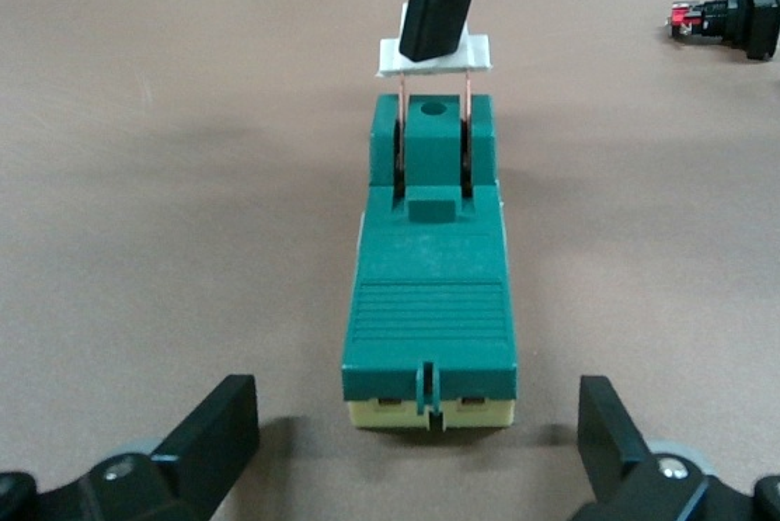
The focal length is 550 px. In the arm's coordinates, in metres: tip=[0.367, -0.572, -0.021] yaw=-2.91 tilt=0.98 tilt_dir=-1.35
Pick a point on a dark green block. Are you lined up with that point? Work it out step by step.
Dark green block: at (428, 297)
Going straight down, the gripper lands at: (419, 408)
Offset right in the picture ≈ 0.003 m
Offset up in the picture ≈ 0.009 m
Picture right, in the arm's axes = (cos(yaw), sin(yaw)) = (cos(-2.91), sin(-2.91)) = (-0.973, -0.230)
Picture up, in the arm's axes = (-sin(yaw), cos(yaw)) = (0.230, -0.973)
Move = offset right * picture right + offset up * picture up = 0.003 * (-0.973, -0.230) + 0.009 * (0.230, -0.973) = (-0.001, -0.009) m
Goal = tip + move = (0.367, -0.572) + (-0.001, -0.009) = (0.366, -0.581) m
Length of the move = sqrt((-0.001)^2 + (-0.009)^2) = 0.009 m
Lined up (within 0.02 m)? 0.009 < 0.02, so yes
